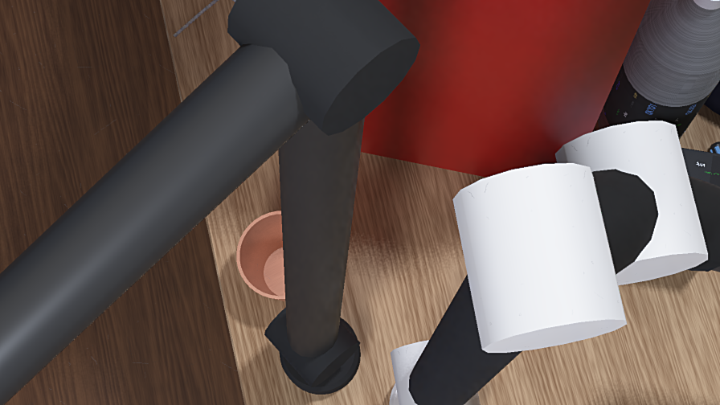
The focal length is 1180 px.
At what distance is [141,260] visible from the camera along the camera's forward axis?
0.52 m

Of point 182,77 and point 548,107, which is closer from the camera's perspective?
point 548,107

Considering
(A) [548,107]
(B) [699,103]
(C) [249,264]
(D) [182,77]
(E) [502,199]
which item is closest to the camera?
(E) [502,199]

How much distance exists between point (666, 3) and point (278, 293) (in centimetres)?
46.6

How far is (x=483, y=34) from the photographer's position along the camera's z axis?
0.86 m

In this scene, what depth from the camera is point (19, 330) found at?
1.694 ft

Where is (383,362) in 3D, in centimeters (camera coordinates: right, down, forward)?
(2.3, 15.5, 114.8)

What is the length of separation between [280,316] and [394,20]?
55.7 centimetres

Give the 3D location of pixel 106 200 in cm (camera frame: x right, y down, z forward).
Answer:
(-11.0, -0.1, 51.2)

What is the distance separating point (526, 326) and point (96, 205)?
0.19 m

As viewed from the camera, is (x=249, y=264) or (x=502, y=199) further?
(x=249, y=264)

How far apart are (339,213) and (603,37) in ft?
0.84

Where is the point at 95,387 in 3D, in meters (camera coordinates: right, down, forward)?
(-0.418, 0.292, 1.857)

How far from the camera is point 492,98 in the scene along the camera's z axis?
97.7 centimetres

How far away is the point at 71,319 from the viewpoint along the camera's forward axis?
52.1 centimetres

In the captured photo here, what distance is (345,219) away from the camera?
0.70 m

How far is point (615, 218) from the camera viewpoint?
1.778 feet

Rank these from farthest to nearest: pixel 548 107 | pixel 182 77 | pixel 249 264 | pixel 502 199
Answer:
pixel 182 77
pixel 249 264
pixel 548 107
pixel 502 199

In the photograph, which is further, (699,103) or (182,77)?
(182,77)

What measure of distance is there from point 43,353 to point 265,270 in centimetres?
64.9

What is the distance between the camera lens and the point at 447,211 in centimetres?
118.4

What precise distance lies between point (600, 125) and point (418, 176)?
0.627 ft

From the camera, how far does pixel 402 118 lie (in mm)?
1076
